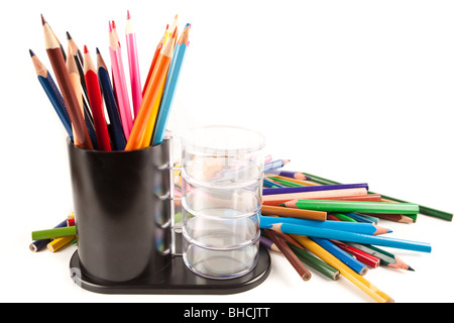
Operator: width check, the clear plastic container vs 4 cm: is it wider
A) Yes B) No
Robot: A) Yes
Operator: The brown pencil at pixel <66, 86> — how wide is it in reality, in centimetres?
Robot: 0.8 cm
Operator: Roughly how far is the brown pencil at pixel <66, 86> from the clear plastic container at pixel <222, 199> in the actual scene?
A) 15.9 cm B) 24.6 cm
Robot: A) 15.9 cm
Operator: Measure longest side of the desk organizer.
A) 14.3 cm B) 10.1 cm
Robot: A) 14.3 cm
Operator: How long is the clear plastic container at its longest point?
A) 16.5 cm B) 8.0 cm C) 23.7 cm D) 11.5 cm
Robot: D) 11.5 cm
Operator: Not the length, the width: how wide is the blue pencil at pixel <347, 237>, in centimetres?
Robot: 0.6 cm
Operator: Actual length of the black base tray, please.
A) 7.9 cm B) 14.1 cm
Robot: B) 14.1 cm
